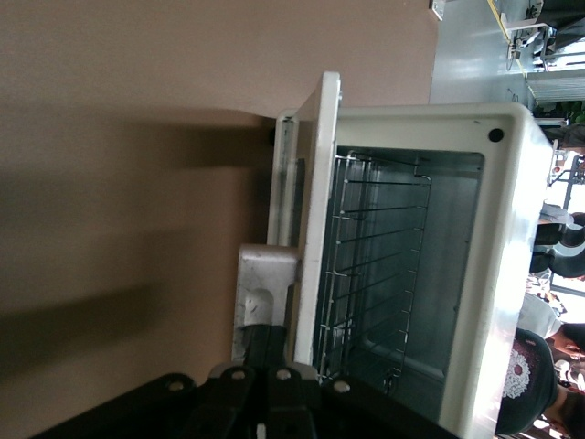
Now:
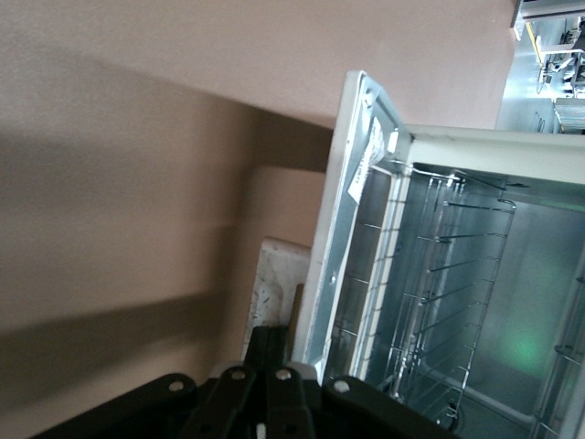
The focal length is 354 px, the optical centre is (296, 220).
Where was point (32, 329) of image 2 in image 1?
out of view
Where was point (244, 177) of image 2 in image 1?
[116, 171]
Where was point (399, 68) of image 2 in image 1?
[291, 56]
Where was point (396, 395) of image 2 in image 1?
[328, 367]
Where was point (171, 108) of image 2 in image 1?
[15, 112]
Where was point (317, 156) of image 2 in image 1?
[202, 146]
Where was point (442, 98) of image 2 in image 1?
[352, 81]
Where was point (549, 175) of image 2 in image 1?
[399, 143]
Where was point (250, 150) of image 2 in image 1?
[119, 145]
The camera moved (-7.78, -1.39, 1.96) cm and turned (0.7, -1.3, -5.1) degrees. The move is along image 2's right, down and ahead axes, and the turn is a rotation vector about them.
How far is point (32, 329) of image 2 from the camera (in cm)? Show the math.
Same point in image 1: out of view, so can't triangulate
Depth ≈ 14.4 cm
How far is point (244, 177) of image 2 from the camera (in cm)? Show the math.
Same point in image 1: (116, 171)
Lens distortion: small
Corrected for the turn = (116, 171) rotated by (-0.7, 1.3, 5.1) degrees = (131, 161)
Shift in x = 131 - 244 = -113 px
Pixels from centre = 131 - 296 = -165 px
Depth = (focal length × move right - pixels from centre × move ahead) / shift = (354 × (-7.78) - (-165) × 1.96) / (-113) = (-2754.12 - (-323.4)) / (-113) = -2430.72 / (-113) = 21.5 cm
